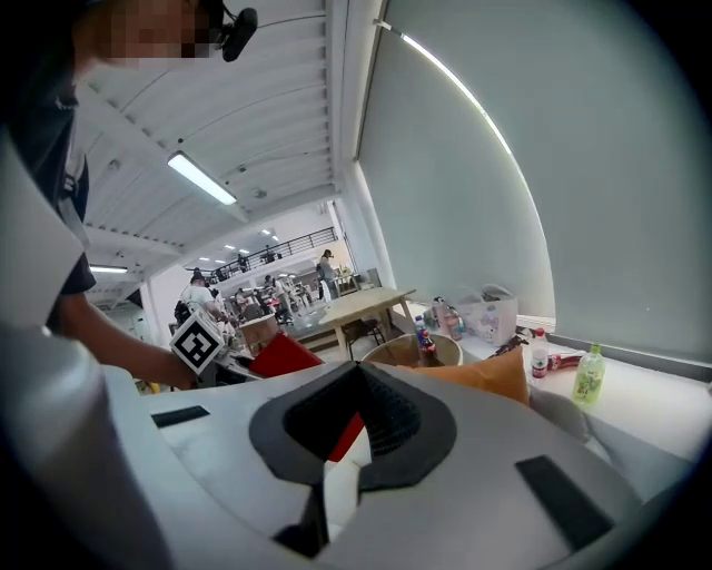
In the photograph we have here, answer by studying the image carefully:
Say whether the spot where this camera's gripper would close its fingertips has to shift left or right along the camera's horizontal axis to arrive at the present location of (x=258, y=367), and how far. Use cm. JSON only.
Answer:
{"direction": "left", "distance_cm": 16.0}

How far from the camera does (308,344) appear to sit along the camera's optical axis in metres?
2.771

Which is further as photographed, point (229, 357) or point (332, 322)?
point (332, 322)

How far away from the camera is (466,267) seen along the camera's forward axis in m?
0.985

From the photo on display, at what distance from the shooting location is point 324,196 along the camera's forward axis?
316.0 cm

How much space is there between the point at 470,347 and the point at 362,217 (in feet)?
6.363

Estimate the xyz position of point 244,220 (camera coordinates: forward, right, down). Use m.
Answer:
(2.878, -2.231, -1.133)

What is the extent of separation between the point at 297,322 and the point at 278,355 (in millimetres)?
4158

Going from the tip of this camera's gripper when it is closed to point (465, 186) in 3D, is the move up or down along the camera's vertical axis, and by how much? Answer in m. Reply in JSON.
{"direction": "up", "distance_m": 0.551}

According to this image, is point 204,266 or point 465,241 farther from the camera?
point 204,266

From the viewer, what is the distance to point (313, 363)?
0.274m

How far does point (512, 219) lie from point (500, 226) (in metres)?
0.078

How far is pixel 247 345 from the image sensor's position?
2820mm

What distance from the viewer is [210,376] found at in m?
0.188

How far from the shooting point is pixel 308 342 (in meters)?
2.884

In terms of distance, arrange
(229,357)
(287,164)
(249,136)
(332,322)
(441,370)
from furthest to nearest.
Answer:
(287,164) → (249,136) → (332,322) → (441,370) → (229,357)

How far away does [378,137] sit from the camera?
1.358m

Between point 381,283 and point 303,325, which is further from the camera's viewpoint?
point 303,325

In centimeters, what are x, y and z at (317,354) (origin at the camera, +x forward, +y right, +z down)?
(246.8, -62.4, 118.0)

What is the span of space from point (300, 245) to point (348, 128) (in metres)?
3.861

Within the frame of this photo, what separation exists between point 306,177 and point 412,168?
227.4 cm

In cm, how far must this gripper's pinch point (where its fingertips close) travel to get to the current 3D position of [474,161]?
100.1

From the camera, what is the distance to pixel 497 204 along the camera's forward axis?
62.5 cm

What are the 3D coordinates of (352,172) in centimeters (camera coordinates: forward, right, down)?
(215.7, -8.0, -150.0)

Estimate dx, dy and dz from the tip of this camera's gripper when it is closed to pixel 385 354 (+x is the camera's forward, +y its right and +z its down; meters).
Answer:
(1.055, 0.208, 0.499)

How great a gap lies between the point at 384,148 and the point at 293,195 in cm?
234.4

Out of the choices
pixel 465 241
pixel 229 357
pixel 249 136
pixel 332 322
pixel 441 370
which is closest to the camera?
pixel 229 357
